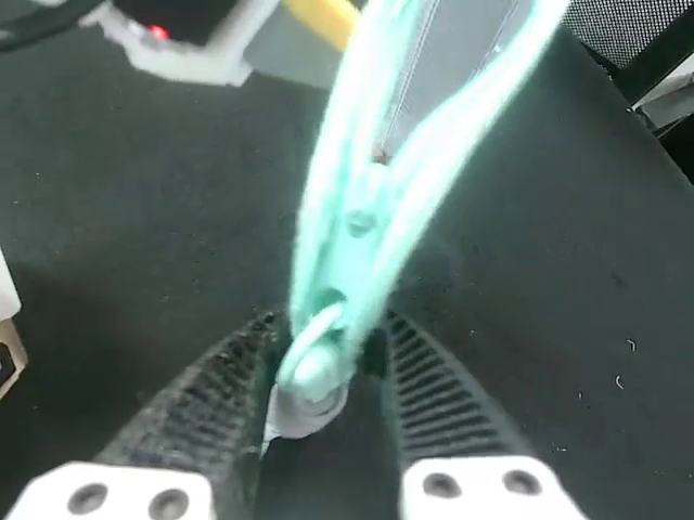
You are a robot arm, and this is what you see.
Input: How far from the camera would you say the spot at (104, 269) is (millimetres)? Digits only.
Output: 264
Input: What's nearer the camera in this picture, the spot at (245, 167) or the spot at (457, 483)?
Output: spot at (457, 483)
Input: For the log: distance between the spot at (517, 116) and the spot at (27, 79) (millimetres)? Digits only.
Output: 347
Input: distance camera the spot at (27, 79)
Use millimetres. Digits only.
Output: 295
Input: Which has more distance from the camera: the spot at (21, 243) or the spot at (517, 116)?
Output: spot at (517, 116)
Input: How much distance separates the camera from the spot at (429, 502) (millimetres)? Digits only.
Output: 75
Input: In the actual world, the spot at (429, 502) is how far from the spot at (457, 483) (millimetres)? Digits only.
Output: 5
